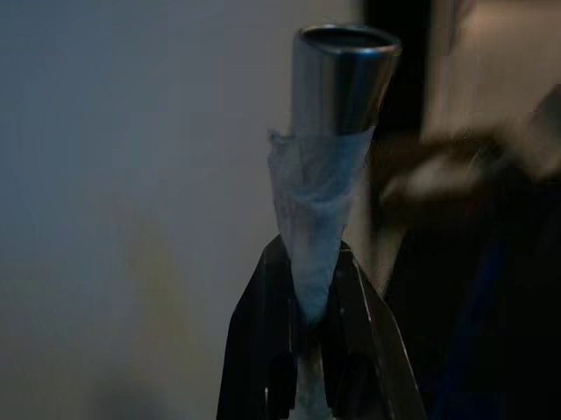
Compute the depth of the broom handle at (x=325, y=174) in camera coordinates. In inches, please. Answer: Approximately 2.4 in
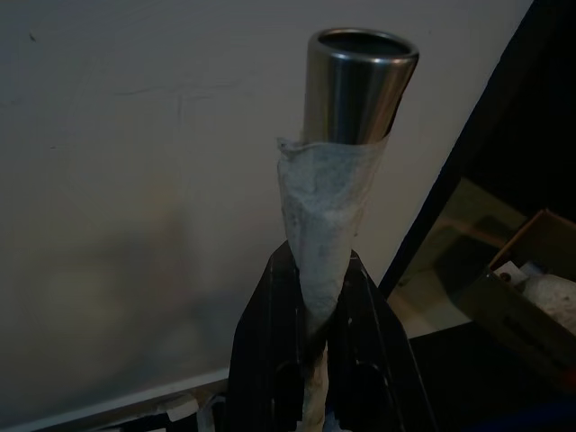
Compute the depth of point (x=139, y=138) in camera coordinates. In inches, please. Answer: Approximately 9.6 in
